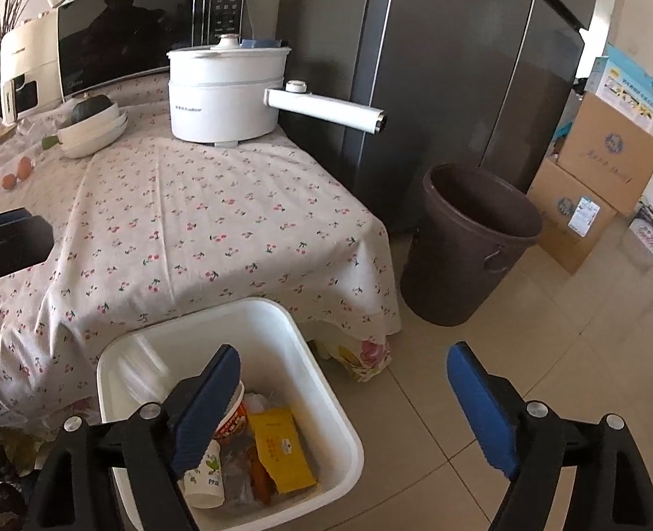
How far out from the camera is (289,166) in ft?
1.470

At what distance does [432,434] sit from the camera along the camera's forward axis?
46.7 centimetres

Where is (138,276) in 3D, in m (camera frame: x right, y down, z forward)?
(-0.180, 0.010, 0.251)

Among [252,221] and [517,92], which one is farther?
[517,92]

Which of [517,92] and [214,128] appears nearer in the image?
[214,128]

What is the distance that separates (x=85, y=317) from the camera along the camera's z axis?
0.696 ft

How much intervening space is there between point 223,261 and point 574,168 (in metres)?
1.051

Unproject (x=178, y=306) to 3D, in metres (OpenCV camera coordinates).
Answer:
(-0.142, 0.039, 0.264)

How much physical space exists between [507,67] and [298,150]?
0.551 m

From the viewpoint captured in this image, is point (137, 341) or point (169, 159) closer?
point (137, 341)

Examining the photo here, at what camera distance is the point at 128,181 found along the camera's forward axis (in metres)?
0.381

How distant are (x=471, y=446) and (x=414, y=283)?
36.0 cm

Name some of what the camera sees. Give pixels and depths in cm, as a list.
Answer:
- tabletop [202,217]: 33.0 cm

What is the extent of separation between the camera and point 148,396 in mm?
317

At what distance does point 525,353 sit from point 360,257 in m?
0.550

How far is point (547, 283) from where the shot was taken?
0.786 m

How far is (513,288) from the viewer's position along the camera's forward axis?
2.462ft

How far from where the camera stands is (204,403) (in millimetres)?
80
